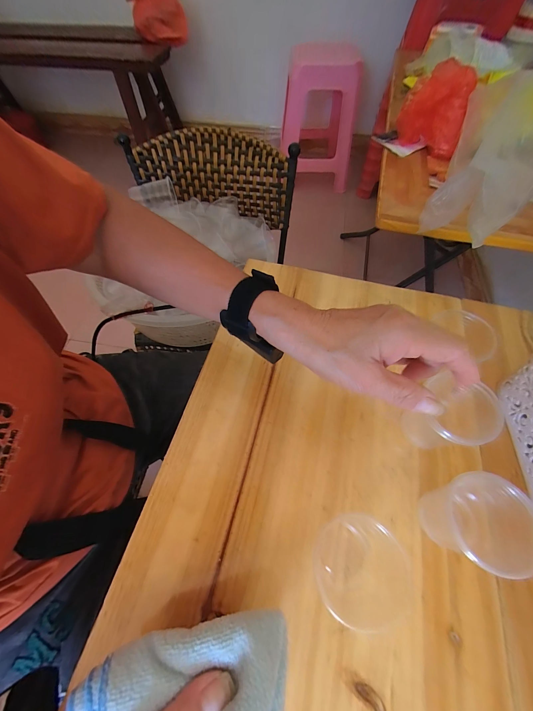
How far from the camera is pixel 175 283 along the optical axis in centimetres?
23.7

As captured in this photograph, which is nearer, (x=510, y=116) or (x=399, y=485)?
(x=399, y=485)

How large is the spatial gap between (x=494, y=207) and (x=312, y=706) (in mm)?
507

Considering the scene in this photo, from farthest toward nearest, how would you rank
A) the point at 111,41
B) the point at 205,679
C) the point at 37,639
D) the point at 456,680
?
1. the point at 111,41
2. the point at 37,639
3. the point at 456,680
4. the point at 205,679

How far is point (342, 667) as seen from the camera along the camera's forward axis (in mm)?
203

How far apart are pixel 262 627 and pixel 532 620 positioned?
0.24 m

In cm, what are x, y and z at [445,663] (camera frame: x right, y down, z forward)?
(13.8, 23.7, 20.4)

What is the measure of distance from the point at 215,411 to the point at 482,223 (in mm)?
394

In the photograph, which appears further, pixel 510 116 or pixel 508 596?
pixel 510 116

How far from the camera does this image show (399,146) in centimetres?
54.3

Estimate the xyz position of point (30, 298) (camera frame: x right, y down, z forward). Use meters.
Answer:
(-0.202, -0.049, 0.227)

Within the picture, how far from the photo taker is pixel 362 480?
270 mm

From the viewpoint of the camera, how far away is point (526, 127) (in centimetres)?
35.7

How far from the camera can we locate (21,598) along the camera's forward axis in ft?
0.84

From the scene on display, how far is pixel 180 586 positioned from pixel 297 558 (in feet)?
0.34

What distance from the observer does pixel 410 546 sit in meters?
0.24

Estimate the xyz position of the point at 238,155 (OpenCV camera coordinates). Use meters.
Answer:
(-0.062, -0.434, 0.576)

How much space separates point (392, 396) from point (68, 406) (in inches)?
13.21

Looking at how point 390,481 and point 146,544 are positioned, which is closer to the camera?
point 146,544

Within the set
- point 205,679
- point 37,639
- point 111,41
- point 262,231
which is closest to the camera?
point 205,679

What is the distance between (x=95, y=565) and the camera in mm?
302

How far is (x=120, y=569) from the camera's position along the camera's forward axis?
233mm

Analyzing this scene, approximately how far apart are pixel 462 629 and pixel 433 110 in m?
0.75
